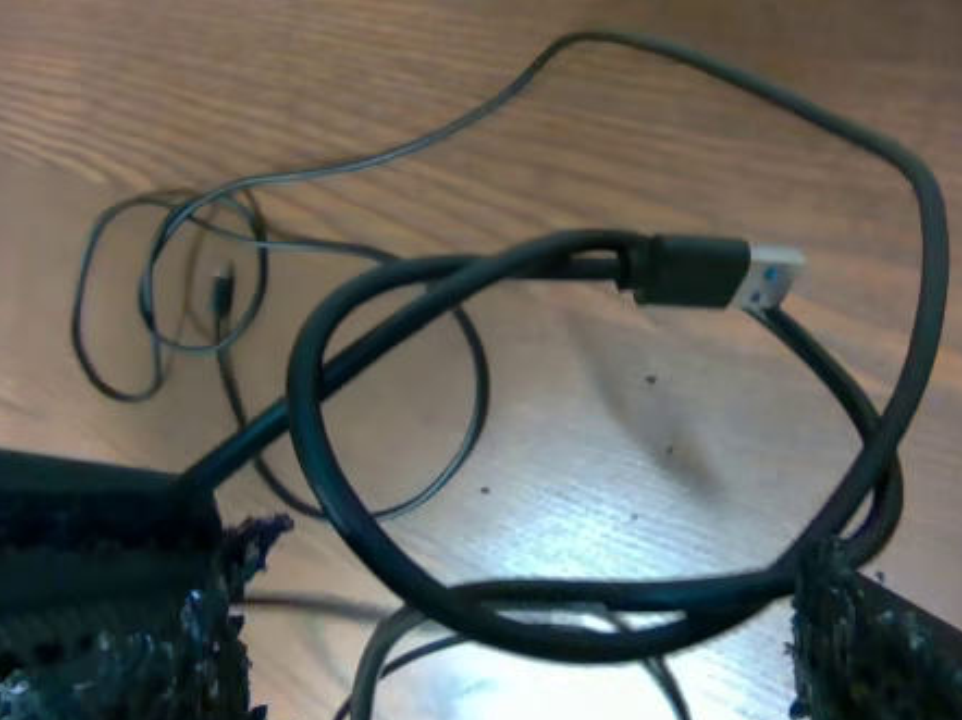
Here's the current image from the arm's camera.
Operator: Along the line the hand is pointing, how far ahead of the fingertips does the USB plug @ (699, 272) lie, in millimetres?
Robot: 52 mm
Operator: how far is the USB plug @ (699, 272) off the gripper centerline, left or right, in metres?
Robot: right by 0.037 m
